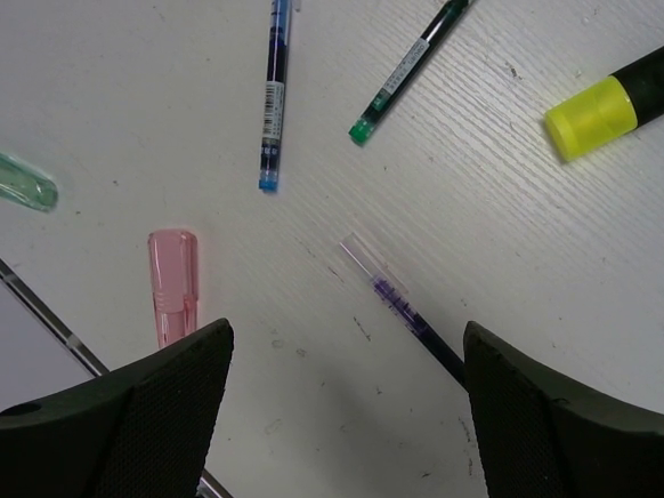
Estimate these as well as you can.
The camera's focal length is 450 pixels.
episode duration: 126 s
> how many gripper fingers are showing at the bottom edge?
Two gripper fingers are showing.
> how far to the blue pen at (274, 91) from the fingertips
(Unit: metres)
0.155 m
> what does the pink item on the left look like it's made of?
It looks like translucent plastic.
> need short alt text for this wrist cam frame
Pens and markers scattered on a white surface
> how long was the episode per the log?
126 s
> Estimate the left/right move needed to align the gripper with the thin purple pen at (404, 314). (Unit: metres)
right by 0.027 m
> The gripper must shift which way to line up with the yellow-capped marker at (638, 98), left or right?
right
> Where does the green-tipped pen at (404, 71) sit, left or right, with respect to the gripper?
right
